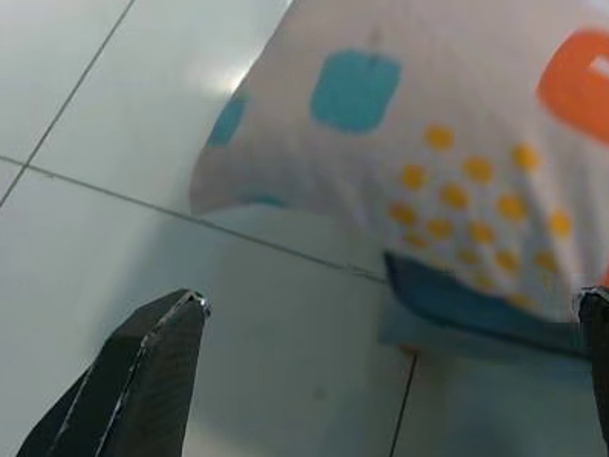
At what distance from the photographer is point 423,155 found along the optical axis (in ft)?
1.162

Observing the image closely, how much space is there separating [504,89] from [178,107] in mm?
637

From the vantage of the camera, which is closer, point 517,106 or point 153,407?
point 153,407

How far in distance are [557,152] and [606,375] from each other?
0.857 ft

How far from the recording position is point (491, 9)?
36.3 centimetres

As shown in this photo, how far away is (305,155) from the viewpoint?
382 millimetres

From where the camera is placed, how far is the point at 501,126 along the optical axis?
1.109 feet

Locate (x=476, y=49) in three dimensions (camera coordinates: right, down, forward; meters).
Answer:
(0.098, -0.102, 0.353)

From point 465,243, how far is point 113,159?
0.626 metres

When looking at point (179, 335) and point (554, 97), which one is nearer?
point (179, 335)

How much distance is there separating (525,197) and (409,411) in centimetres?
47.7

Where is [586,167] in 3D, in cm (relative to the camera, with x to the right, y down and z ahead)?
(15.2, -3.3, 32.7)

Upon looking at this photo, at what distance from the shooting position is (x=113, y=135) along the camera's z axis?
885 mm

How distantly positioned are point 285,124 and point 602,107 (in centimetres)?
18.2

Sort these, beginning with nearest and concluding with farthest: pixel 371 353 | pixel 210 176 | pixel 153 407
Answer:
pixel 153 407 < pixel 210 176 < pixel 371 353

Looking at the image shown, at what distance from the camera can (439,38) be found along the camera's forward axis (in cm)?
36.0

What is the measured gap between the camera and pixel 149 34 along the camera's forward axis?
0.953 metres

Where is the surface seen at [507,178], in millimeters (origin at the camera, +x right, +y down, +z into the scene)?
(112, -28, 339)

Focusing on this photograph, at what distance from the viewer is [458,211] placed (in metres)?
0.356

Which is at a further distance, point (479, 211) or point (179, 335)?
point (479, 211)

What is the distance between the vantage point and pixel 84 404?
0.077 meters

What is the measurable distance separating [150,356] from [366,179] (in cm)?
29.6

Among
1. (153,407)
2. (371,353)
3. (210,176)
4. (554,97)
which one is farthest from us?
(371,353)
